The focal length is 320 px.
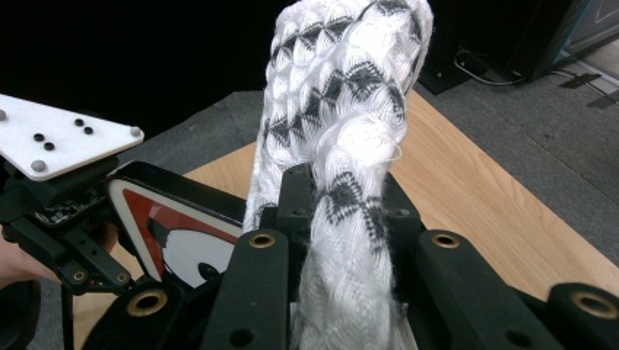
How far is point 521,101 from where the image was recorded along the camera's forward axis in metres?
1.32

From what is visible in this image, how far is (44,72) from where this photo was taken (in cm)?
93.9

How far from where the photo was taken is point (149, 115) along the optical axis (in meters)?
1.22

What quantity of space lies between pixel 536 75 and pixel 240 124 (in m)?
1.26

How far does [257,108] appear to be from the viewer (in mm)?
1409

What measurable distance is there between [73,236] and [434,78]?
1.53m

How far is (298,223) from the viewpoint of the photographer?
78 millimetres

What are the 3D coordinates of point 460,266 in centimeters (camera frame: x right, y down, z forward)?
(3.0, 1.8, 6.3)

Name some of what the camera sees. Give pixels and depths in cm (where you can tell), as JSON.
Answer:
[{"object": "board", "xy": [181, 235], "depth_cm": 15.0}, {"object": "cloth", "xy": [343, 88]}]

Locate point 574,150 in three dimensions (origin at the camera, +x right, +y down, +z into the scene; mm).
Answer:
(983, -88, 1163)

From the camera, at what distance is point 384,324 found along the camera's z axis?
0.07 m

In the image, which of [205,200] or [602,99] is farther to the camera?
[602,99]

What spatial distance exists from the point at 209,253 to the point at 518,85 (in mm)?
1621

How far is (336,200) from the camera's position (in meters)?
0.07

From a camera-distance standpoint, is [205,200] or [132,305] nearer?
[132,305]

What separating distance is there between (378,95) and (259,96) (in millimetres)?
1425

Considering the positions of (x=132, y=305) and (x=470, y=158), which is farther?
(x=470, y=158)

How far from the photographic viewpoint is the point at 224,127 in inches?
54.30
